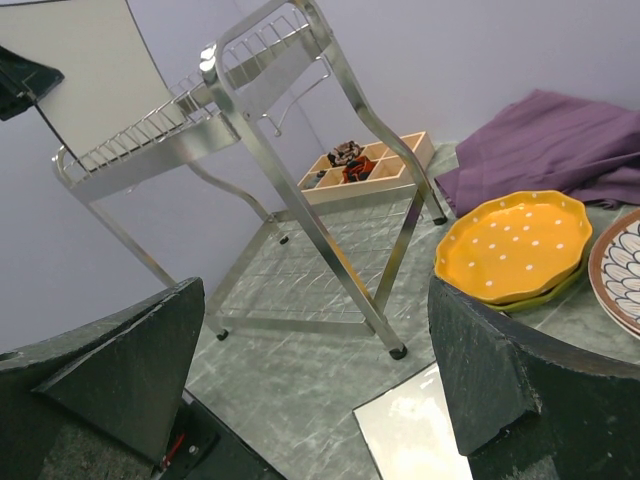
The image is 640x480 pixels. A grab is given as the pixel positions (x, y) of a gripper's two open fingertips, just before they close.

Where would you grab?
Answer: [[557, 228], [602, 205]]

